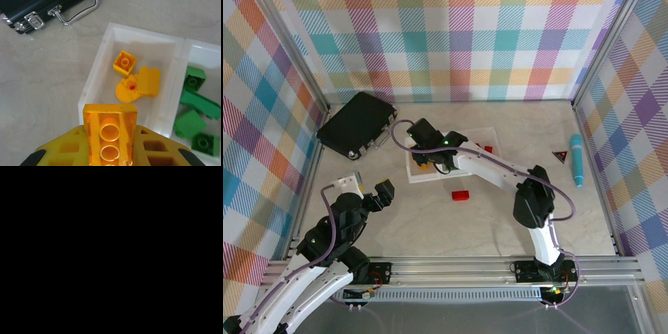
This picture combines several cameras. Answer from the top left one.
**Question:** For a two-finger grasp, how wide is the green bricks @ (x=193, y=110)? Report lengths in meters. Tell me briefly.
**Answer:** Edge to edge, the green bricks @ (x=193, y=110) spans 0.048m.

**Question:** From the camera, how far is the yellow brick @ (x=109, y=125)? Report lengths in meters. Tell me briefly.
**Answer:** In camera coordinates, the yellow brick @ (x=109, y=125) has a depth of 0.076m.

